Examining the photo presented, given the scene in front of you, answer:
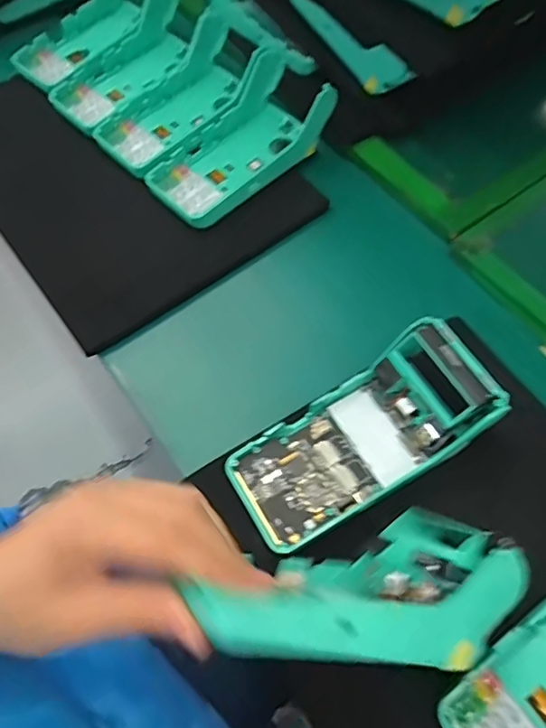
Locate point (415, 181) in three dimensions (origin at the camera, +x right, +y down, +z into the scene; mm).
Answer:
(127, -163, 490)

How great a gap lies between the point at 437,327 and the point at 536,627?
187 millimetres

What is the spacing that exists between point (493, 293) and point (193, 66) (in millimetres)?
370

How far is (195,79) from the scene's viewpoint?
1.838 feet

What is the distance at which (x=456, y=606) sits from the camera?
0.867ft

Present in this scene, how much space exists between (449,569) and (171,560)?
14.0cm

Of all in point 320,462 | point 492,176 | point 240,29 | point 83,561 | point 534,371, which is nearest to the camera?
point 83,561

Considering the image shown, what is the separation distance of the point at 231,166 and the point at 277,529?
33.0 cm

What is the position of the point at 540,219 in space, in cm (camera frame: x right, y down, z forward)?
(22.7, -12.3, 46.7)

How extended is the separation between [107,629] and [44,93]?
51.7 cm

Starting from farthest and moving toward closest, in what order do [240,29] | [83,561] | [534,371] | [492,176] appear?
[240,29] → [492,176] → [534,371] → [83,561]

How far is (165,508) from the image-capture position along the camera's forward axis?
0.805 feet

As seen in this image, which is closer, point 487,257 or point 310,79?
point 487,257

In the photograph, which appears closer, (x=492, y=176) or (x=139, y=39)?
(x=492, y=176)

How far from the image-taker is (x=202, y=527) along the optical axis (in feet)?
0.816

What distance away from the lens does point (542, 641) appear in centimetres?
31.9

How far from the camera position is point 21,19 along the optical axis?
2.110ft

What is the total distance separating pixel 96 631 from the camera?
24.0 cm

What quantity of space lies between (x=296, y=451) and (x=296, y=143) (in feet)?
0.929

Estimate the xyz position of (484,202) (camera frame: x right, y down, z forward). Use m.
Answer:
(0.182, -0.139, 0.473)

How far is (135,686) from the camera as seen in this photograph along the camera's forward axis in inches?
13.96

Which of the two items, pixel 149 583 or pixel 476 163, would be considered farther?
pixel 476 163

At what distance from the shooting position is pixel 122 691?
13.54 inches
